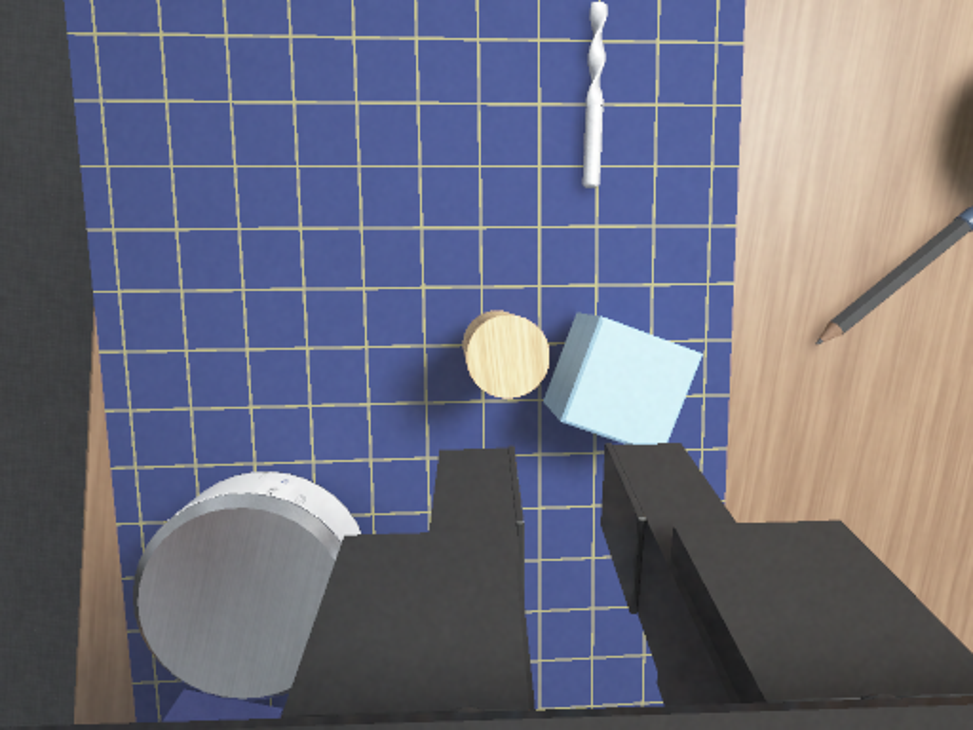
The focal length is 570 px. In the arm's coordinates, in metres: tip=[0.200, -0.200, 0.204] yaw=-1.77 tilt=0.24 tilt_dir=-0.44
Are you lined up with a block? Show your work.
Block: pixel (620, 381)
Going straight down, the gripper lands at: (500, 384)
Offset right in the picture ≈ 0.041 m
Offset up in the picture ≈ 0.006 m
Picture right, in the arm's axes = (cos(yaw), sin(yaw)) = (cos(-1.77), sin(-1.77)) = (-0.198, -0.980)
Picture up, in the arm's axes = (-sin(yaw), cos(yaw)) = (0.980, -0.198)
Move = offset right × picture right + offset up × picture up = 0.041 × (-0.198, -0.980) + 0.006 × (0.980, -0.198) = (-0.002, -0.041) m
Target = tip + move = (0.200, -0.200) + (-0.002, -0.041) = (0.198, -0.241) m
Distance to move = √((-0.002)² + (-0.041)²) = 0.041 m
Lined up (within 0.02 m)? 0.041 ≥ 0.02, so no
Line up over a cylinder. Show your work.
Cylinder: pixel (506, 354)
Going straight down, the gripper lands at: (500, 384)
Offset right in the picture ≈ -0.002 m
Offset up in the picture ≈ 0.018 m
Picture right, in the arm's axes = (cos(yaw), sin(yaw)) = (cos(-1.77), sin(-1.77)) = (-0.198, -0.980)
Picture up, in the arm's axes = (-sin(yaw), cos(yaw)) = (0.980, -0.198)
Move = offset right × picture right + offset up × picture up = -0.002 × (-0.198, -0.980) + 0.018 × (0.980, -0.198) = (0.018, -0.002) m
Target = tip + move = (0.200, -0.200) + (0.018, -0.002) = (0.218, -0.202) m
Distance to move = √(0.018² + (-0.002)²) = 0.018 m
Already lined up (within 0.02 m)? 0.018 < 0.02, so yes
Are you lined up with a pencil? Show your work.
Pencil: pixel (899, 276)
Going straight down, the gripper lands at: (500, 384)
Offset right in the picture ≈ 0.173 m
Offset up in the picture ≈ 0.041 m
Picture right, in the arm's axes = (cos(yaw), sin(yaw)) = (cos(-1.77), sin(-1.77)) = (-0.198, -0.980)
Picture up, in the arm's axes = (-sin(yaw), cos(yaw)) = (0.980, -0.198)
Move = offset right × picture right + offset up × picture up = 0.173 × (-0.198, -0.980) + 0.041 × (0.980, -0.198) = (0.006, -0.178) m
Target = tip + move = (0.200, -0.200) + (0.006, -0.178) = (0.206, -0.378) m
Distance to move = √(0.006² + (-0.178)²) = 0.178 m
Lined up (within 0.02 m)? 0.178 ≥ 0.02, so no
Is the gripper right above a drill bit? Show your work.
Drill bit: pixel (593, 99)
Going straight down, the gripper lands at: (500, 384)
Offset right in the picture ≈ 0.041 m
Offset up in the picture ≈ 0.115 m
Picture right, in the arm's axes = (cos(yaw), sin(yaw)) = (cos(-1.77), sin(-1.77)) = (-0.198, -0.980)
Picture up, in the arm's axes = (-sin(yaw), cos(yaw)) = (0.980, -0.198)
Move = offset right × picture right + offset up × picture up = 0.041 × (-0.198, -0.980) + 0.115 × (0.980, -0.198) = (0.105, -0.063) m
Target = tip + move = (0.200, -0.200) + (0.105, -0.063) = (0.305, -0.263) m
Distance to move = √(0.105² + (-0.063)²) = 0.122 m
Lined up (within 0.02 m)? 0.122 ≥ 0.02, so no
